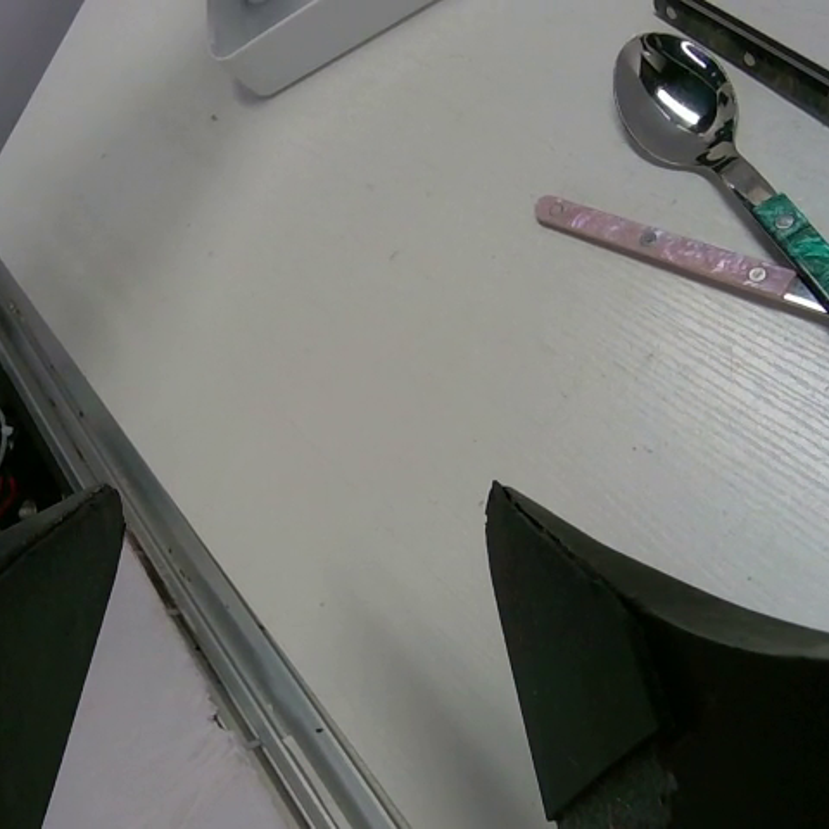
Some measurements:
Query: Is the gripper currently to the right of the spoon at [677, 95], so that it must move left? (Y/N)
Result: N
Query: Please estimate how far the spoon at [677, 95] lies ahead of the gripper tips along its pointing axis. In m, please. Tell me briefly.
Result: Roughly 0.205 metres ahead of the tips.
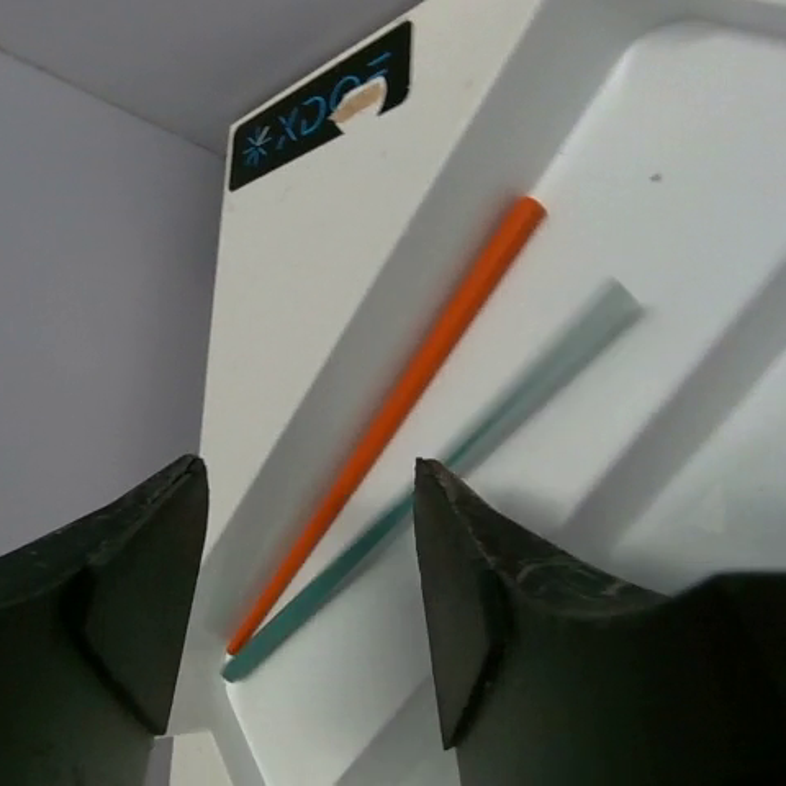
Query: Is the gripper currently to the right of the tray at [713, 197], so that it must move left? (Y/N)
Result: N
Query: Please estimate how far the tray at [713, 197] lies ahead of the gripper tips along its pointing axis. In m, please. Tell me briefly.
Result: Roughly 0.045 metres ahead of the tips.
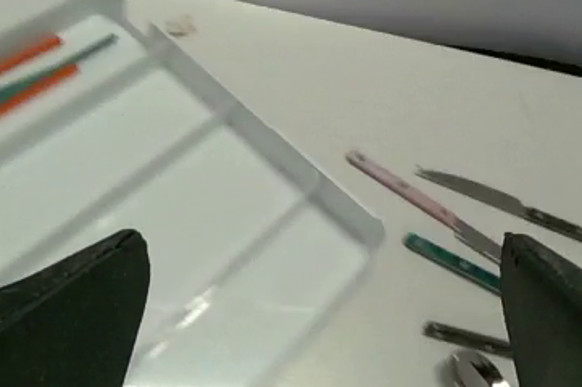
Query: Is the gripper currently to the right of the pink-handled knife at [405, 192], so that it must move left? (Y/N)
Result: N
Query: Please estimate how far the pink-handled knife at [405, 192] lies ahead of the gripper tips along its pointing axis. In m, please. Tell me briefly.
Result: Roughly 0.277 metres ahead of the tips.
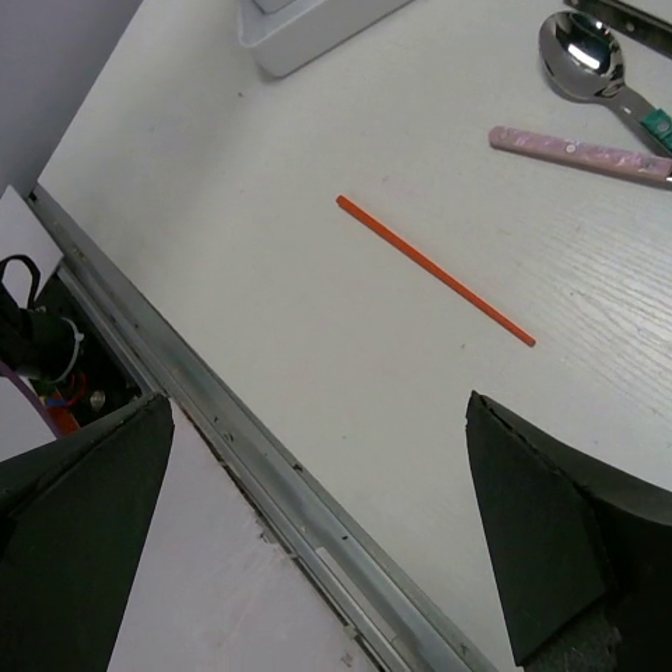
Query: Is the gripper currently to the right of the orange chopstick, so that it must move left? (Y/N)
Result: N
Query: Please estimate how far the orange chopstick lies ahead of the gripper tips along its pointing axis. In m, please. Tell me briefly.
Result: Roughly 0.190 metres ahead of the tips.
